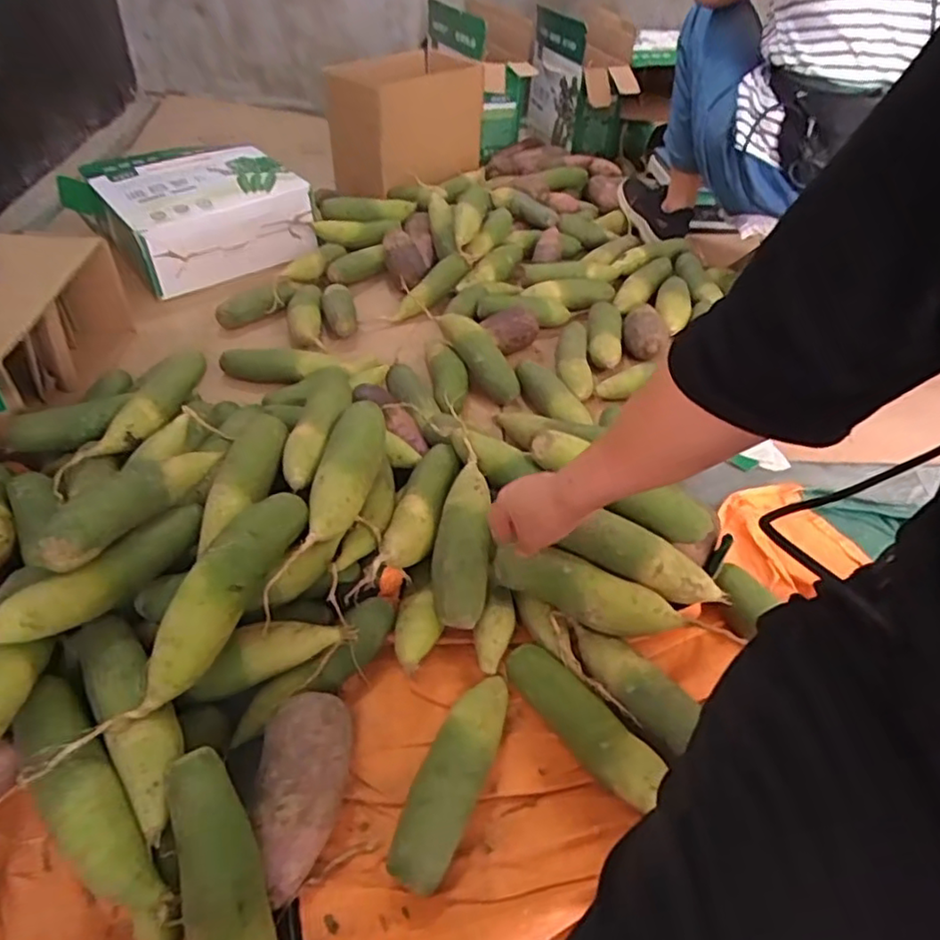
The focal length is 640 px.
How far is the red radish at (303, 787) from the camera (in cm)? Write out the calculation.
Edges: (317, 692), (278, 908)
Physical size ≈ 18.8 cm
Size in the image = √((317 - 278)² + (908 - 692)²) = 219 px
Depth = focal length × physical size / size in the image = 640 × 18.8 / 219 = 54.9 cm
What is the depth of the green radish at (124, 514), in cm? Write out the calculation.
Edges: (42, 566), (218, 452)
Physical size ≈ 20.7 cm
Size in the image = √((218 - 42)² + (566 - 452)²) = 210 px
Depth = focal length × physical size / size in the image = 640 × 20.7 / 210 = 63.1 cm
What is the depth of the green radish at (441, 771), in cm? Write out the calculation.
Edges: (497, 675), (405, 888)
Physical size ≈ 21.1 cm
Size in the image = √((497 - 405)² + (888 - 675)²) = 232 px
Depth = focal length × physical size / size in the image = 640 × 21.1 / 232 = 58.2 cm
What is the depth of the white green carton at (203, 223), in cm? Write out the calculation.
Edges: (82, 219), (306, 181)
Physical size ≈ 46.9 cm
Size in the image = √((306 - 82)² + (219 - 181)²) = 227 px
Depth = focal length × physical size / size in the image = 640 × 46.9 / 227 = 132.2 cm
